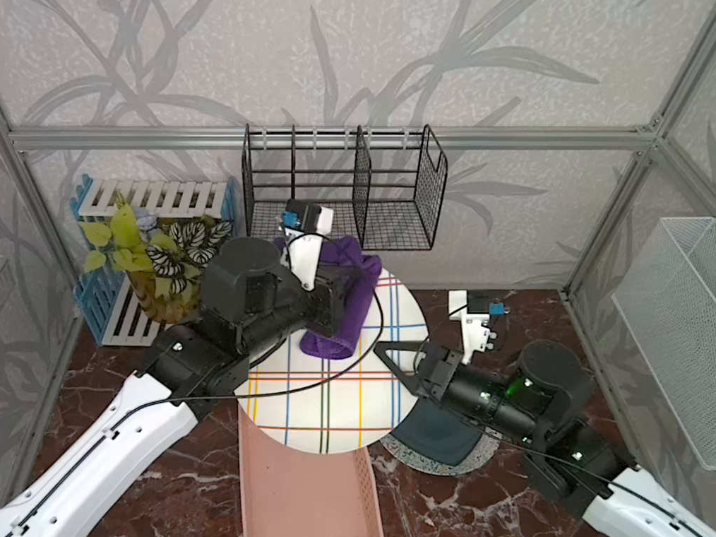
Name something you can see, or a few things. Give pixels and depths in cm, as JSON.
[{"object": "aluminium frame", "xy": [339, 136], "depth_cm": 93.8}]
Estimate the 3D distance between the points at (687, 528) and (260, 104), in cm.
86.2
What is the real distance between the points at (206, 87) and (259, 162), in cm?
16.9
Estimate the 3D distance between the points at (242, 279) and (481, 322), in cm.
30.9
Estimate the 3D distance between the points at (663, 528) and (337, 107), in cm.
79.8
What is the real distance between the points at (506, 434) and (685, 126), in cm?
73.6
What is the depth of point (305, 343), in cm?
65.3
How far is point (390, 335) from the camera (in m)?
0.645
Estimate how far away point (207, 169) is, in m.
1.033
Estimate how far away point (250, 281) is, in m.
0.474
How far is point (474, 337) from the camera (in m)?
0.607
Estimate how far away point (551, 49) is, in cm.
86.9
